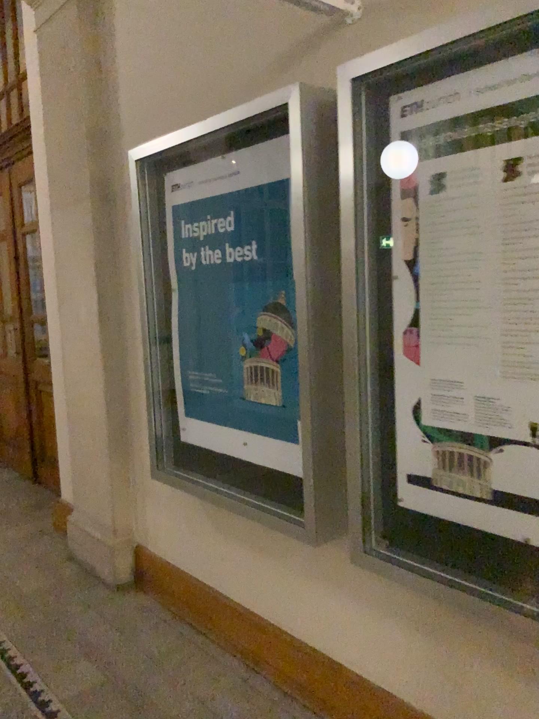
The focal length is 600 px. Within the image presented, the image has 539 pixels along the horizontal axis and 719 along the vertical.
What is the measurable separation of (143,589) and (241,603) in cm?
79

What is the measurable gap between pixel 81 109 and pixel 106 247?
74cm

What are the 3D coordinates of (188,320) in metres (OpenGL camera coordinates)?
(-0.34, 0.13, -2.57)

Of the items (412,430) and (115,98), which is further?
(115,98)

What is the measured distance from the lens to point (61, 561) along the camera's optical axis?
11.6ft

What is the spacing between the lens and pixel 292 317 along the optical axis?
82.1 inches

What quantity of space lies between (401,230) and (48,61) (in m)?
2.55

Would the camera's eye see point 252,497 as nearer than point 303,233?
No

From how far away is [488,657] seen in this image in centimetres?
171

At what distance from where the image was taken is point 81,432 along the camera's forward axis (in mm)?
3496

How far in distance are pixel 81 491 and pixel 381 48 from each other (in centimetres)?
293

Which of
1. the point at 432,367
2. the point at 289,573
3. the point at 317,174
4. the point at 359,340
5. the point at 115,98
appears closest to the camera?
the point at 432,367

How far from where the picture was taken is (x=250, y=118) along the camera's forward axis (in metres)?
2.01

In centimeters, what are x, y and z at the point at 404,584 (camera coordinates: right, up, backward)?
(41, -71, -182)

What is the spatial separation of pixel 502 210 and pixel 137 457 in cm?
230

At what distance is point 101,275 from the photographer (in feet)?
10.7

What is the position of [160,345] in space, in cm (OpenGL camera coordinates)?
(-49, 3, -270)

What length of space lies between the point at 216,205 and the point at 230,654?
6.26 ft

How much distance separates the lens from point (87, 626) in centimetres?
284

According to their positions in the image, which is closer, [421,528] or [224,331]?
[421,528]

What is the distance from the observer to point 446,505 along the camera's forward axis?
1680 mm

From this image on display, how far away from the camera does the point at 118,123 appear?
3.02 metres

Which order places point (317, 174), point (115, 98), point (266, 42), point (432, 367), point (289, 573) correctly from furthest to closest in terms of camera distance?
1. point (115, 98)
2. point (289, 573)
3. point (266, 42)
4. point (317, 174)
5. point (432, 367)
